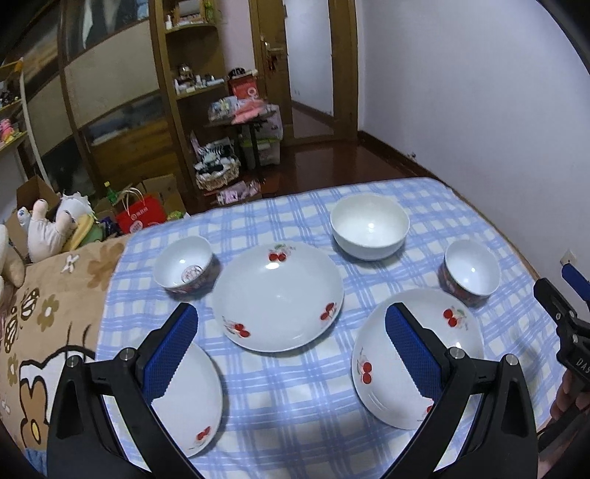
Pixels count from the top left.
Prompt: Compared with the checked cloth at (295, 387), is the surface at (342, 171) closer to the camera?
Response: No.

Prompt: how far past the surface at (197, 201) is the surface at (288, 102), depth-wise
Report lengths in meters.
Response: 0.35 meters.

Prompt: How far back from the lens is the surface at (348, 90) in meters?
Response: 1.71 meters.

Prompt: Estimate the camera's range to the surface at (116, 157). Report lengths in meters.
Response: 1.09 meters.

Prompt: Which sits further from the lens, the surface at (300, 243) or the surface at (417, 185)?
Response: The surface at (417, 185).

